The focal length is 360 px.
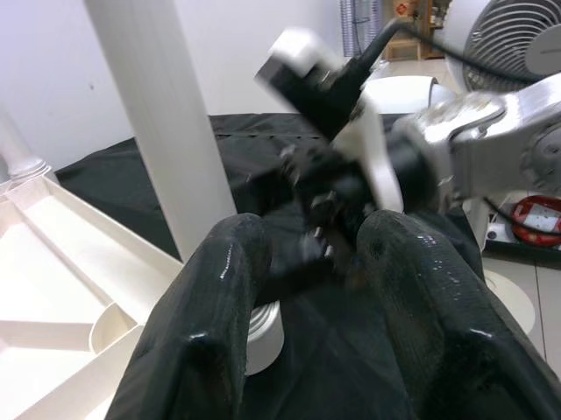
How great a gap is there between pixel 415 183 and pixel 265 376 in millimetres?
138

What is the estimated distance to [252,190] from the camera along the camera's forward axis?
0.214 m

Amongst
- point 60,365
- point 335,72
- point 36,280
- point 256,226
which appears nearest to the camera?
point 256,226

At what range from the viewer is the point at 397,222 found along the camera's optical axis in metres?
0.082

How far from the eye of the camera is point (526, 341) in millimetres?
58

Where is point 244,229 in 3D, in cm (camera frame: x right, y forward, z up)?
(-1.0, 8.7, -0.4)

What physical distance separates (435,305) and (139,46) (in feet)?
0.532

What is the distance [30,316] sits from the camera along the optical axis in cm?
26.9

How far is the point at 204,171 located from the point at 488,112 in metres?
0.163

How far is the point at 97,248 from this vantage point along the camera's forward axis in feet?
1.088

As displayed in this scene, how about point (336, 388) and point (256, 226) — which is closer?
point (256, 226)

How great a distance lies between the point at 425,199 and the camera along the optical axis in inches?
8.49

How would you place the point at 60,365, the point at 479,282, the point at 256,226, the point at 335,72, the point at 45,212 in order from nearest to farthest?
the point at 479,282, the point at 256,226, the point at 335,72, the point at 60,365, the point at 45,212

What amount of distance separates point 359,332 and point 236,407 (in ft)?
0.521

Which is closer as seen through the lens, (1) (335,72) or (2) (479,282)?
(2) (479,282)

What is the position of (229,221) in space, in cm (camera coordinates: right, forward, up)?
(-1.4, 9.4, -0.3)

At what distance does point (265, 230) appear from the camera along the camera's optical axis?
3.85 inches

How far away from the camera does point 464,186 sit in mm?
214

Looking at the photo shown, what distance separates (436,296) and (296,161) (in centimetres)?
14.3

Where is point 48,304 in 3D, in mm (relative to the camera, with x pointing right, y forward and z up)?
(-184, 279, -71)

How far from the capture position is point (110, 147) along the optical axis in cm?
64.3

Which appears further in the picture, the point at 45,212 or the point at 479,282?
the point at 45,212

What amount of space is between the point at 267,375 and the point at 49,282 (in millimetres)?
225
